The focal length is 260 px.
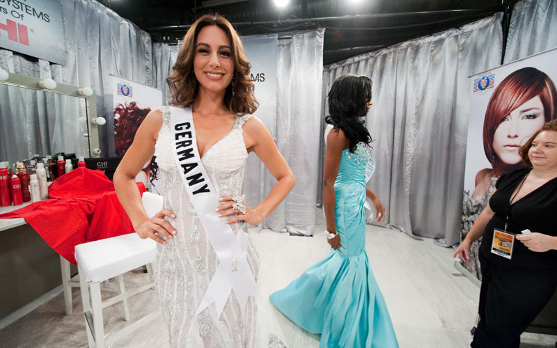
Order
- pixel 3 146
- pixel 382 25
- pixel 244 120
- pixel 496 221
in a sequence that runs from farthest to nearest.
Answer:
1. pixel 382 25
2. pixel 3 146
3. pixel 496 221
4. pixel 244 120

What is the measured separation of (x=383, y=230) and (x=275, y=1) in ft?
10.6

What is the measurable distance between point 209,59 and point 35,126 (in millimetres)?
2228

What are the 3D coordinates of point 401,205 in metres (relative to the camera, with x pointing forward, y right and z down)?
(3.66, 1.74, 0.45)

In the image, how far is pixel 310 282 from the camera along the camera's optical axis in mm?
1722

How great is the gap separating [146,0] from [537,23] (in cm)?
434

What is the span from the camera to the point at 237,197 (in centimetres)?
86

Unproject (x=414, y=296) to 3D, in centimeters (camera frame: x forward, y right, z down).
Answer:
(217, 114, 103)

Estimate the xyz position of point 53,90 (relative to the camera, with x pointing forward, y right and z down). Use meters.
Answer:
(2.13, -1.84, -0.68)

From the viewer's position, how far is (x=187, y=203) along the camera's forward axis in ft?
2.81

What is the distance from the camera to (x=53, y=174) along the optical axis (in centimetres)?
206

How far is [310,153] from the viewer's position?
3.41 metres

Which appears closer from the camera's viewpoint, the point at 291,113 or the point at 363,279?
the point at 363,279

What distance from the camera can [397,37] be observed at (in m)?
3.56

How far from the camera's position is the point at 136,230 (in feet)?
2.89

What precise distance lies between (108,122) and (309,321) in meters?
3.00

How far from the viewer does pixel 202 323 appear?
0.87m

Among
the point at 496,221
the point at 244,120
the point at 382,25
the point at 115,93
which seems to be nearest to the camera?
the point at 244,120

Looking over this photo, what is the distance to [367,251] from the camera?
2998 mm

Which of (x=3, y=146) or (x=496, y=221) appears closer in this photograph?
(x=496, y=221)

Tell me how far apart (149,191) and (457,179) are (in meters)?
3.48

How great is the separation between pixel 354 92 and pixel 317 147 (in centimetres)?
204

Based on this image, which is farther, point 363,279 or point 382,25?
point 382,25
